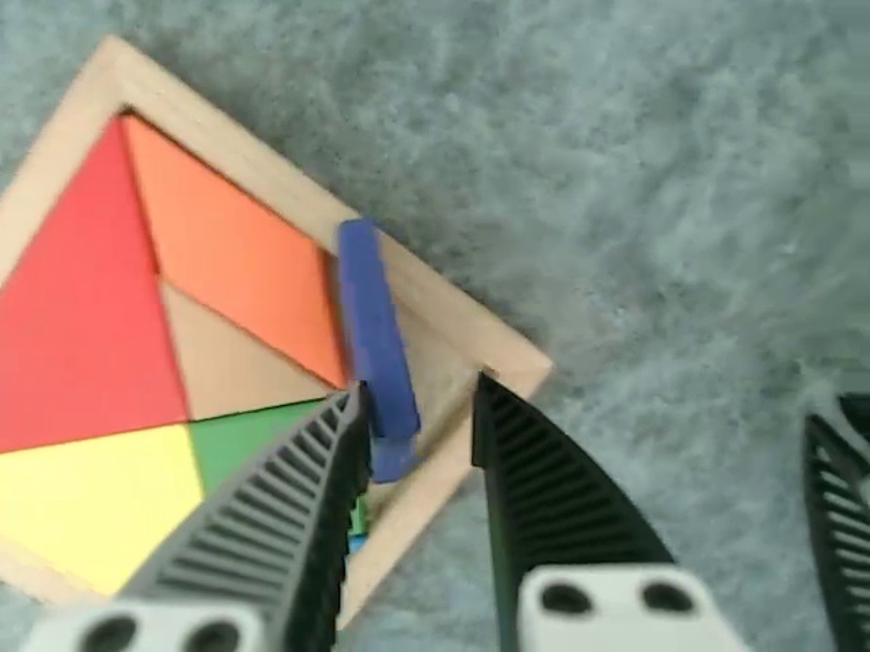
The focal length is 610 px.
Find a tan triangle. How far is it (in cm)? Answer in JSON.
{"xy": [231, 372], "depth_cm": 13.6}
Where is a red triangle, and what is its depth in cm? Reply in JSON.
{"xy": [89, 370], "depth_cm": 13.4}
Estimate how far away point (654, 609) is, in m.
0.07
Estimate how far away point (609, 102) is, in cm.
13.6
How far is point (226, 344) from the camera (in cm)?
13.4
